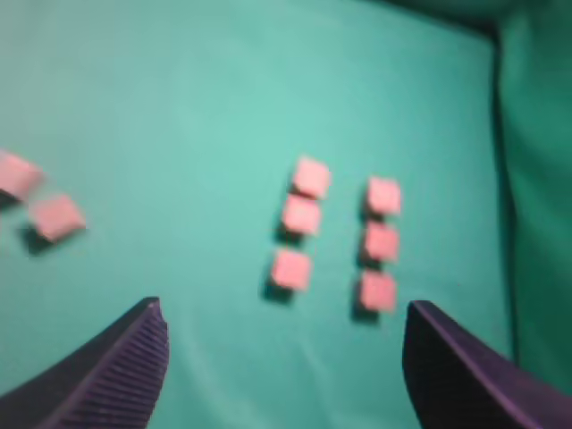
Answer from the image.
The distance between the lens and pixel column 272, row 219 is 45.1 cm.
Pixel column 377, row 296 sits 42.3 cm from the camera.
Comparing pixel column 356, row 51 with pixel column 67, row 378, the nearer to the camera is pixel column 67, row 378.
